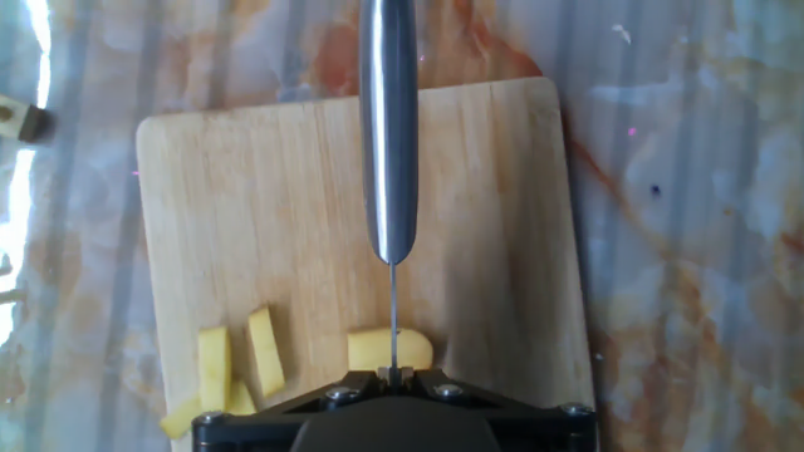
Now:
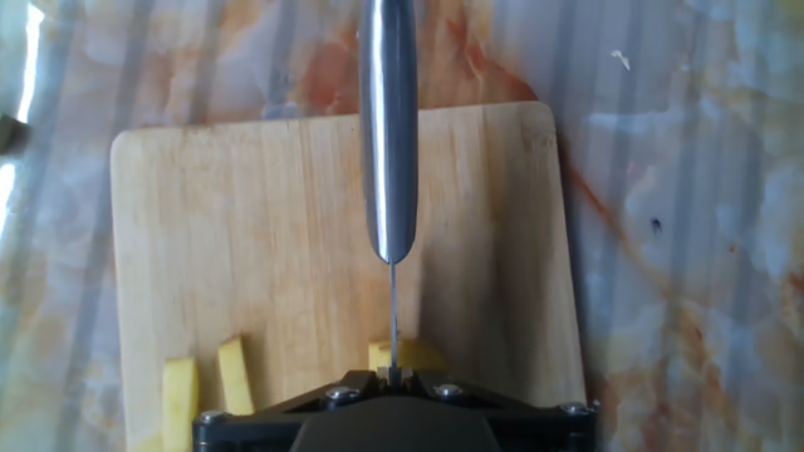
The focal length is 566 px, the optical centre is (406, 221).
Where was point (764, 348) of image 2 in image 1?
[757, 305]
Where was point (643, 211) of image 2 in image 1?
[643, 179]
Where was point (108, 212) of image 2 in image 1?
[136, 194]
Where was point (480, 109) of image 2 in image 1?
[487, 87]
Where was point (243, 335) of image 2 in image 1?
[270, 305]
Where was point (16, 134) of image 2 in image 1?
[44, 123]
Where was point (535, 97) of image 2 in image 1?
[540, 72]
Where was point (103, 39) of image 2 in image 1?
[121, 27]
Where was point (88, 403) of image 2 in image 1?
[128, 372]
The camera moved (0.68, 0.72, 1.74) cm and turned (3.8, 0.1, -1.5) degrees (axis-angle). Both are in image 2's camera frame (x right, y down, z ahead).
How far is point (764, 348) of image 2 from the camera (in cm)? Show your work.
Same point in image 1: (757, 305)
Lens distortion: small
Without the rotation = (757, 305) rotated by (-3.8, -0.1, 1.5) degrees = (757, 353)
Parallax in x = 757 − 764 = -7 px, too small to triangulate
Depth by eye ≈ 32.6 cm
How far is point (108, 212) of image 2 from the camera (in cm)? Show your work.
Same point in image 1: (136, 194)
Lens distortion: small
Without the rotation = (136, 194) rotated by (-3.8, -0.1, 1.5) degrees = (135, 224)
Parallax in x = 135 − 108 = 27 px
Pixels from centre = 135 − 406 = -271 px
Depth = (focal length × move right − pixels from centre × move ahead) ÷ parallax = (566 × 0.68 − (-271) × 1.74) ÷ 27 = (384.88 − (-471.54)) ÷ 27 = 856.42 ÷ 27 = 31.7 cm
